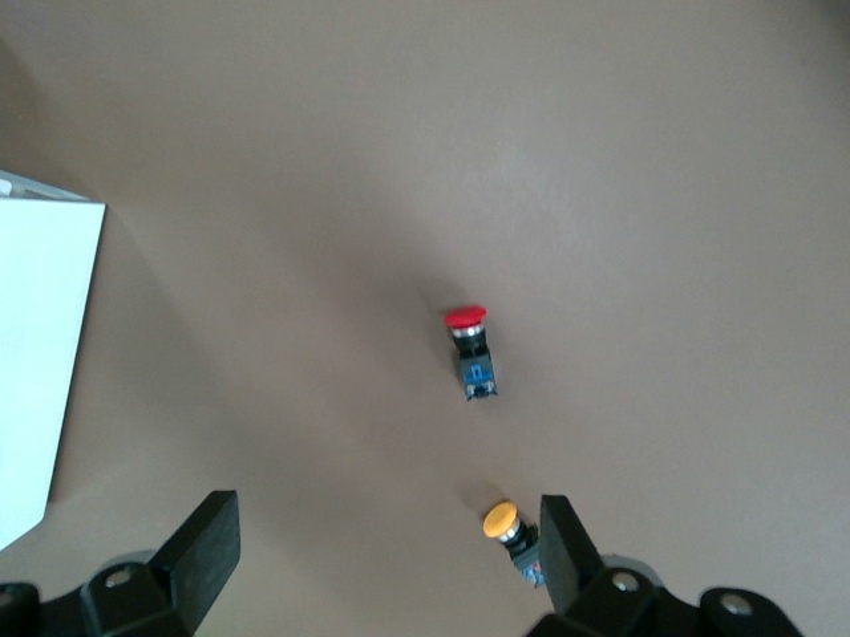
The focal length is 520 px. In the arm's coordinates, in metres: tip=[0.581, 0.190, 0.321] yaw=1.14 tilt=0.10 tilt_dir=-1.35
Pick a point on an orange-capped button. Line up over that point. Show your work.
Orange-capped button: at (501, 522)
Spot straight below the gripper: (441, 322)
Gap right in the image ≈ 0.057 m
Gap up in the image ≈ -0.192 m
Image right, in the arm's axes = (cos(yaw), sin(yaw)) = (cos(1.14), sin(1.14)) = (0.418, 0.909)
Image up, in the arm's axes = (-sin(yaw), cos(yaw)) = (-0.909, 0.418)
Move = gap right × image right + gap up × image up = 0.057 × (0.418, 0.909) + (-0.192) × (-0.909, 0.418) = (0.198, -0.028) m
Target = tip + move = (0.581, 0.190) + (0.198, -0.028) = (0.779, 0.162) m
Length of the move = √(0.198² + (-0.028)²) = 0.200 m
Lined up before the move (within 0.02 m)? 0.200 ≥ 0.02, so no
